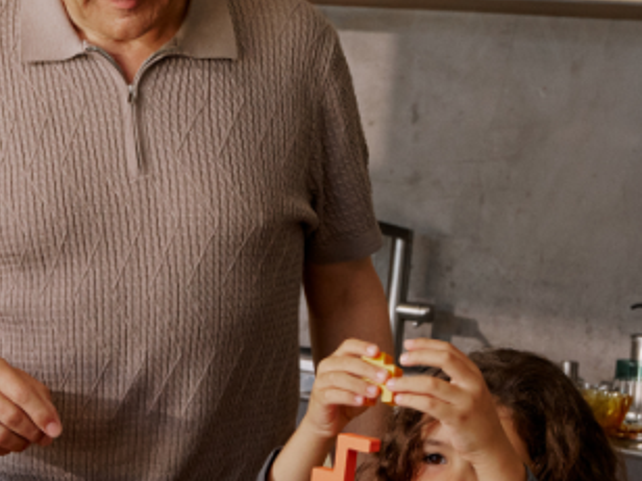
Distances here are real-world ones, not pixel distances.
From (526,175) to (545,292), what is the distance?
243 millimetres

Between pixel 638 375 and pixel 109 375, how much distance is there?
1.46 meters

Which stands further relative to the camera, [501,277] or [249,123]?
[501,277]

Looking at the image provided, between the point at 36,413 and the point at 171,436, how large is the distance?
231mm

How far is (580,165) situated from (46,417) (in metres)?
1.83

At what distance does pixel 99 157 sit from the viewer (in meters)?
1.44

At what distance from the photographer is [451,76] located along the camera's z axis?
9.77ft

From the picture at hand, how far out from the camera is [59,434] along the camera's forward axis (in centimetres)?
133

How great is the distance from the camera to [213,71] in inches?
58.8

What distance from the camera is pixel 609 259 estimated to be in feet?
9.42

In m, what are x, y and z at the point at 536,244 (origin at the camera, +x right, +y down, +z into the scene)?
(0.44, 0.01, 2.92)

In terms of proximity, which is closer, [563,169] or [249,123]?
[249,123]

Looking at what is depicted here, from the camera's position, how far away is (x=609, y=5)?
270cm

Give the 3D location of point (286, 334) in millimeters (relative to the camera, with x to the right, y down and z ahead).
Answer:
(-39, 106, 1573)

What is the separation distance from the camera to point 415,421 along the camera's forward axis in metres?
1.58

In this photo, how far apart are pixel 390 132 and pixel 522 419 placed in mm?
1509

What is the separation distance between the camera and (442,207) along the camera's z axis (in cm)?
299

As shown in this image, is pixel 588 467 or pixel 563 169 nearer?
pixel 588 467

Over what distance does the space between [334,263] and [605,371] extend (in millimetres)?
1382

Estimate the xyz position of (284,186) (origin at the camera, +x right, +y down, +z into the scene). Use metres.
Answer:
(-0.04, -0.06, 1.50)

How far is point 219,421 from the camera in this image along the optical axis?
4.91ft
